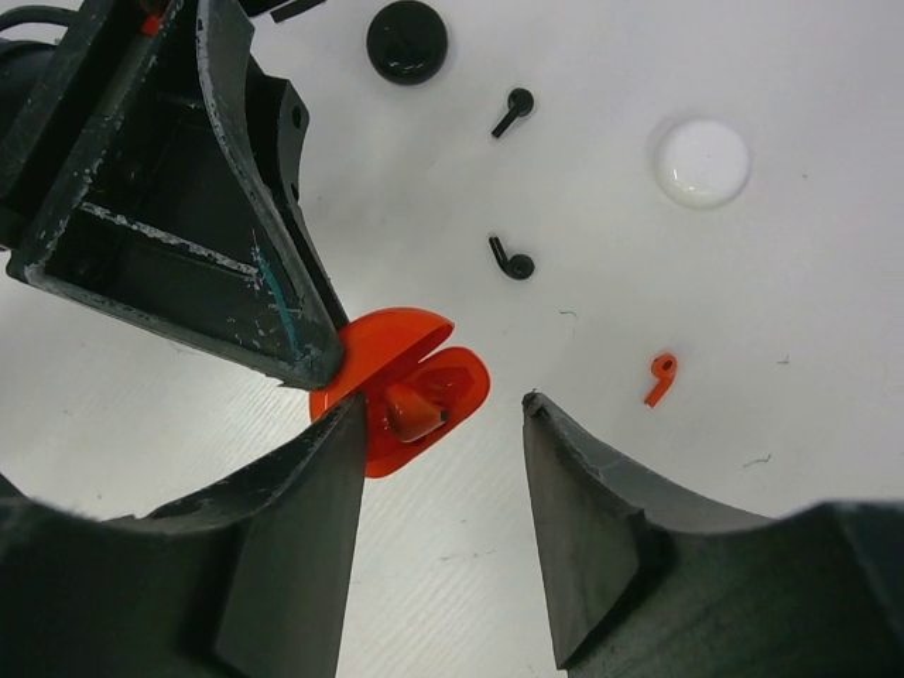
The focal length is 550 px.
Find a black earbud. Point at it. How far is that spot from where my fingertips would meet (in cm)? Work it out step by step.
Where the fingertips would meet: at (445, 403), depth ≈ 14.9 cm
Black earbud: at (519, 267), depth ≈ 32.2 cm
Forward = object depth - fingertip depth = 32.2 - 14.9 = 17.3 cm
Right of the fingertips ≈ 4.1 cm
Down from the fingertips ≈ -5.9 cm
Total distance = √(forward² + right² + down²) = √(17.3² + 4.1² + (-5.9)²) = 18.7 cm
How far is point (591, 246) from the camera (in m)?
0.325
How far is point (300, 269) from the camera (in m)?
0.147
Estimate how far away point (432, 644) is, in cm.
32.3
